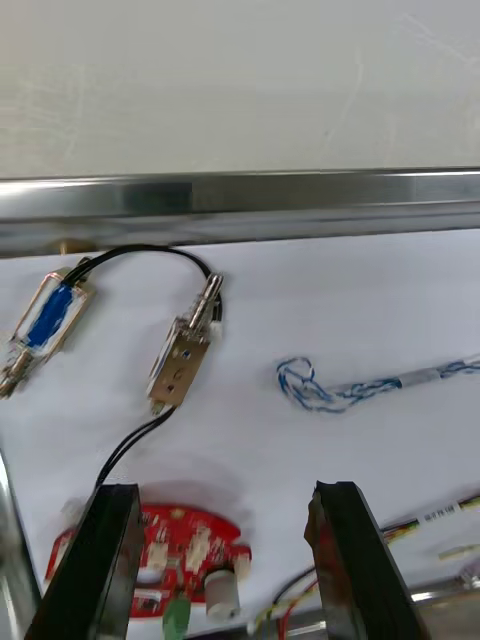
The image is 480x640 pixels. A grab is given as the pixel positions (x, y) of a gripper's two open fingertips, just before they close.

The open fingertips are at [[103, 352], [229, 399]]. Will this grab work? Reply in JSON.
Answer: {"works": true}

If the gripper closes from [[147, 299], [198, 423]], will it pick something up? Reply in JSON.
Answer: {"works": false, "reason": "slips"}

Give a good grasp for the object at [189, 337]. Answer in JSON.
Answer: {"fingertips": [[141, 336], [216, 376]]}

